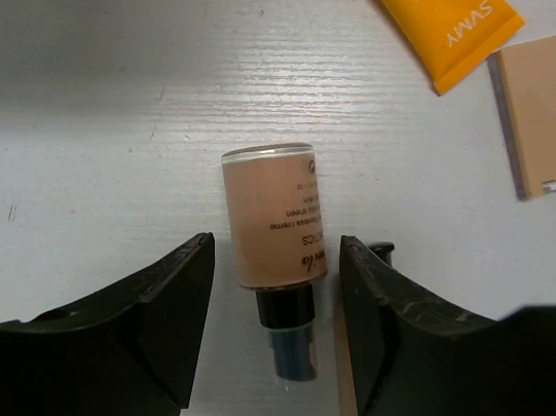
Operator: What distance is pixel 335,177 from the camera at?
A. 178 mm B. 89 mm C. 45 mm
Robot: A. 178 mm
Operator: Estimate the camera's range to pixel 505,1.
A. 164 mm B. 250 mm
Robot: A. 164 mm
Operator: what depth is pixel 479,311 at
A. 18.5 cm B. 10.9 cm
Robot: A. 18.5 cm
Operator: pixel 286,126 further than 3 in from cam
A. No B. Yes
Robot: B. Yes
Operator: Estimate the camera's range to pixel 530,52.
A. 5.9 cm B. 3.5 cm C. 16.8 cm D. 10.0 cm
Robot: C. 16.8 cm
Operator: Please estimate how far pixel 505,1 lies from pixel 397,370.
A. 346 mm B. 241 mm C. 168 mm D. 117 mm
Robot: C. 168 mm
